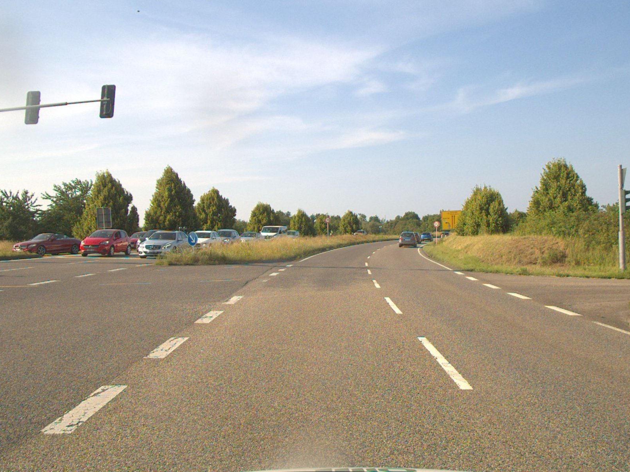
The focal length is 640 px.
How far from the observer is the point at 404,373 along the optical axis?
6946 mm

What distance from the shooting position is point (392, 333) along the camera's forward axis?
979 centimetres

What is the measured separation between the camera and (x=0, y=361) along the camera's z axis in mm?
7401

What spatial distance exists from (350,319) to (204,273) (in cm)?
1248

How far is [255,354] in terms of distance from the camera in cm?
797

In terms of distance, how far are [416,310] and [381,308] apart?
2.43 feet

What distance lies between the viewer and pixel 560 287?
1864 centimetres

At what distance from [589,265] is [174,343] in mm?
23825

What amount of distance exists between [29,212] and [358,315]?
74796 mm

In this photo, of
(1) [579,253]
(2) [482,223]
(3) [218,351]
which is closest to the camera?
(3) [218,351]

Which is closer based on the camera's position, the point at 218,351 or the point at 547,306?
the point at 218,351

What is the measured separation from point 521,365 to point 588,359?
1.10 m

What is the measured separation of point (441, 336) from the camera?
9.61m

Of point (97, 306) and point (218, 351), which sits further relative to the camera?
point (97, 306)

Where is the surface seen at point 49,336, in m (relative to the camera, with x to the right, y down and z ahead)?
(-3.79, 1.37, 9.18)

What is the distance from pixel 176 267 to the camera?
25.7 meters

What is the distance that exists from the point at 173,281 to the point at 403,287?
6897mm

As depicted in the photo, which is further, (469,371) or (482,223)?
(482,223)

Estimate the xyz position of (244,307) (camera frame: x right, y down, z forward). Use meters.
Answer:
(-1.41, 1.37, 12.78)

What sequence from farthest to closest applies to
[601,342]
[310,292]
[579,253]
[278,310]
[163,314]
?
1. [579,253]
2. [310,292]
3. [278,310]
4. [163,314]
5. [601,342]

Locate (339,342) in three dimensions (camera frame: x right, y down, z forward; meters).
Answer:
(0.35, 1.43, 9.00)

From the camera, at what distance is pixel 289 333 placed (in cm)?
962

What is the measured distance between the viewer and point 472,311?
12.8m
